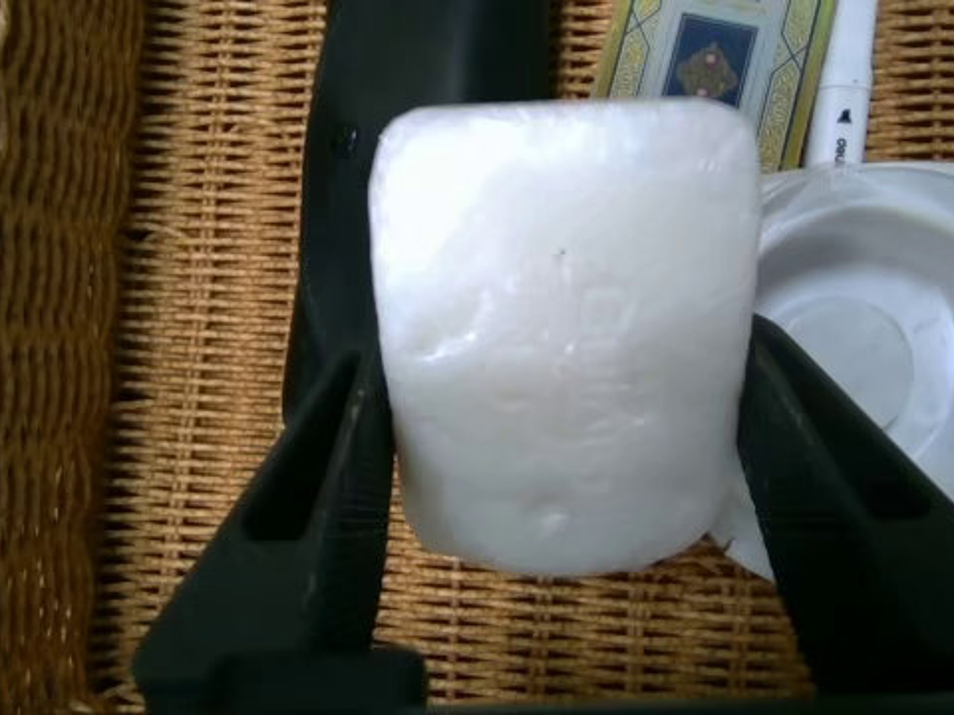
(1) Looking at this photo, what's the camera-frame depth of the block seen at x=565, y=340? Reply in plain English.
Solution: The estimated depth of the block seen at x=565, y=340 from the camera is 9.8 centimetres.
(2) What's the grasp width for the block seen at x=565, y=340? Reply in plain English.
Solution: Measured across, the block seen at x=565, y=340 comes to 6.0 centimetres.
